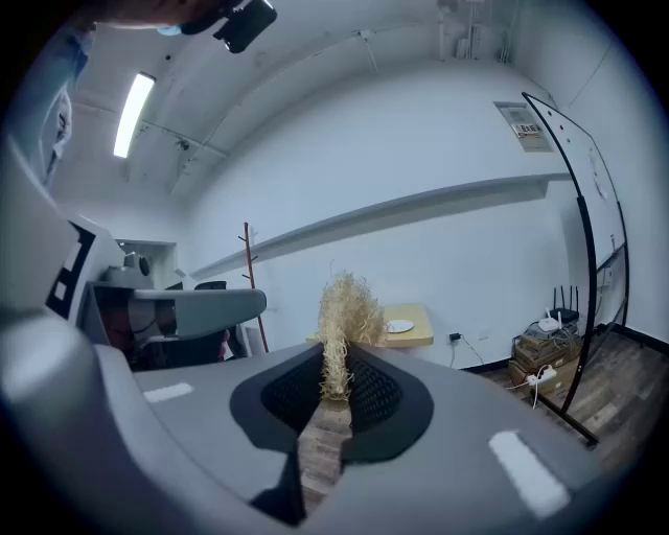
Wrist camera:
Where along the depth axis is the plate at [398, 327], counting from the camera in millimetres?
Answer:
655 millimetres
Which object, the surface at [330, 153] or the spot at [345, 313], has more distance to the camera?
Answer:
the surface at [330, 153]
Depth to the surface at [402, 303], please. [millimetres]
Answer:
1087 millimetres
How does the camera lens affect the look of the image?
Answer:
The wide-angle lens bends straight lines and leaves the corners dark.
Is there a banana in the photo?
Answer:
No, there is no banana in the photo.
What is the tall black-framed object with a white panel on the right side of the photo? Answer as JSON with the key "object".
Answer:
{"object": "whiteboard"}
